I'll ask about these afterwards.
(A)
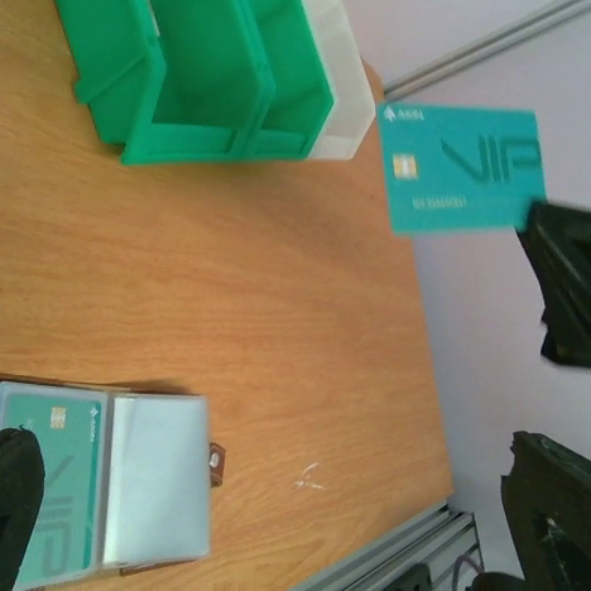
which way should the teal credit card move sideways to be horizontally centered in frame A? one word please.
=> Left
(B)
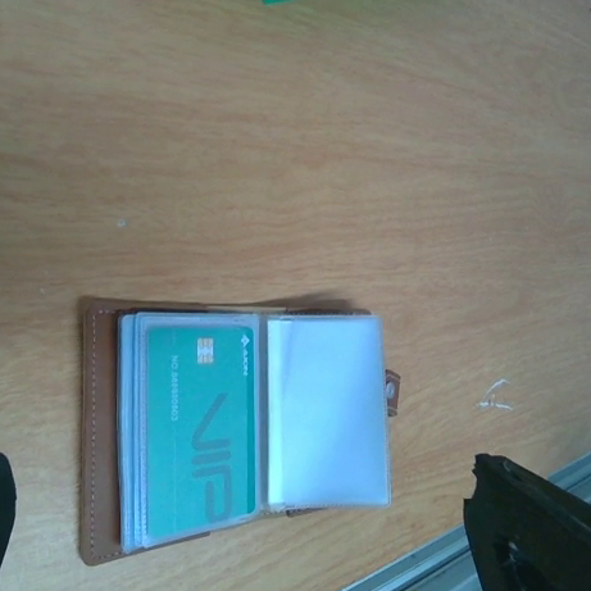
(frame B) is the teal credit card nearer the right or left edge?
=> Left
